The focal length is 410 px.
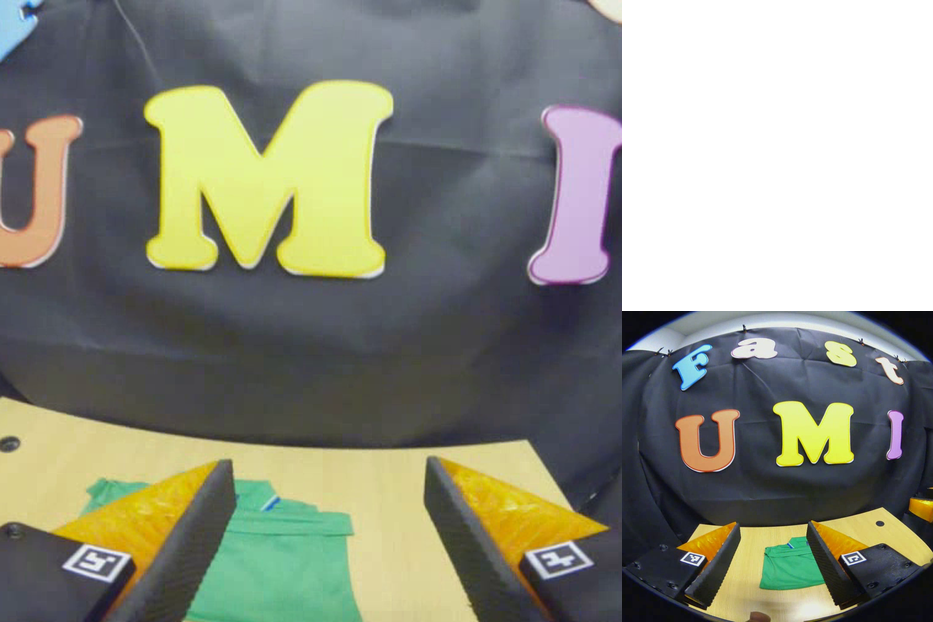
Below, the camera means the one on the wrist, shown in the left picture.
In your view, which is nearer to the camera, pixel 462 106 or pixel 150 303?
pixel 462 106

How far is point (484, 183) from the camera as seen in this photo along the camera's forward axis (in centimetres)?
49.1

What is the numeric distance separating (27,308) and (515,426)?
92.8 centimetres

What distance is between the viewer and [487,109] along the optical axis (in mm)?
464

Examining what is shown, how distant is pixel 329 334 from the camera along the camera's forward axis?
0.574 m

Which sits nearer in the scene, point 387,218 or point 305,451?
point 387,218

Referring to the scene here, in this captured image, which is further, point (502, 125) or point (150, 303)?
point (150, 303)

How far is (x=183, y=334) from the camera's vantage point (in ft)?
1.930

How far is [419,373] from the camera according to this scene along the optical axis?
60.2 centimetres

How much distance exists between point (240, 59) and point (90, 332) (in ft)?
1.792

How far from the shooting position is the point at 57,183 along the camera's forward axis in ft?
1.704

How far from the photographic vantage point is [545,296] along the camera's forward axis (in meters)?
0.535

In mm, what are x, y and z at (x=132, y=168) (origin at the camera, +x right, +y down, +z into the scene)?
(-271, -241, 519)

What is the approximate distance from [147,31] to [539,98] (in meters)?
0.640

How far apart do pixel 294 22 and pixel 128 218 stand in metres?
0.430

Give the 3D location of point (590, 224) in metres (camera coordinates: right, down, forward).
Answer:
(0.429, -0.147, 0.486)

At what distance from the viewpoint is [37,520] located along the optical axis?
1.312 feet

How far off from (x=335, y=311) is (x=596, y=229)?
1.437ft

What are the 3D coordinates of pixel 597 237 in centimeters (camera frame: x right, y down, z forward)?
(44.7, -12.7, 49.0)

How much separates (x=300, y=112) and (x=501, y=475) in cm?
71.7

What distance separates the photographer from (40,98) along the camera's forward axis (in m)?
0.471
